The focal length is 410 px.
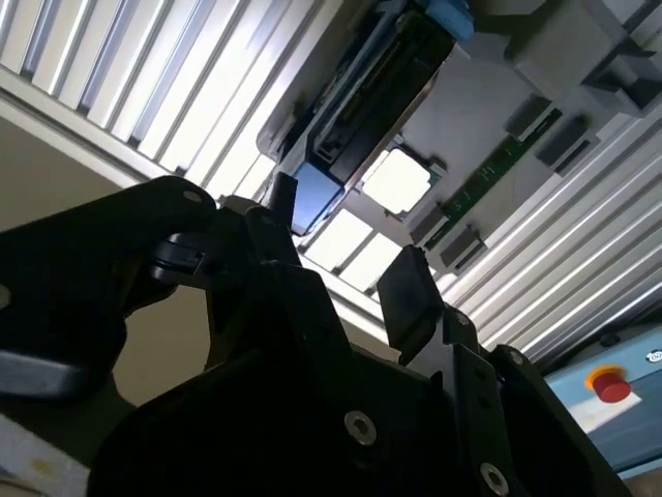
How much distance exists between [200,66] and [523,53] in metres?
0.219

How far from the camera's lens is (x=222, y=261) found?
4.10 inches

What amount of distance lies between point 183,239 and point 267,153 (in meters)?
0.228

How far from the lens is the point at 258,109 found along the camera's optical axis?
30.3 cm

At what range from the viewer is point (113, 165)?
327mm

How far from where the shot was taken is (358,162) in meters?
0.163

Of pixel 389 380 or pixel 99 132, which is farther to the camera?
pixel 99 132

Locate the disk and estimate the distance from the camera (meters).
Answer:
(362, 108), 0.153 meters

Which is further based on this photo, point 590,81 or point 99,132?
point 99,132

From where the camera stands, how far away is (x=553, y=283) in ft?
1.252

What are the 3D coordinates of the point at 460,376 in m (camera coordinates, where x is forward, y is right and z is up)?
(0.091, 0.030, -0.029)

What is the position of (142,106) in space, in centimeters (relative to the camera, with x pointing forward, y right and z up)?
(30.4, -14.0, 10.5)

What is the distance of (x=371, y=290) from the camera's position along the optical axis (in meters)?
0.390

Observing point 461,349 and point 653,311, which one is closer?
point 461,349

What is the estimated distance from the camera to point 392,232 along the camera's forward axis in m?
0.345

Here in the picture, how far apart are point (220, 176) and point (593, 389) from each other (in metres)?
0.399

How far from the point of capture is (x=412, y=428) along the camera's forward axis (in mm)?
80

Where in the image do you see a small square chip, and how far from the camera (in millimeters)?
[396, 178], 308 millimeters
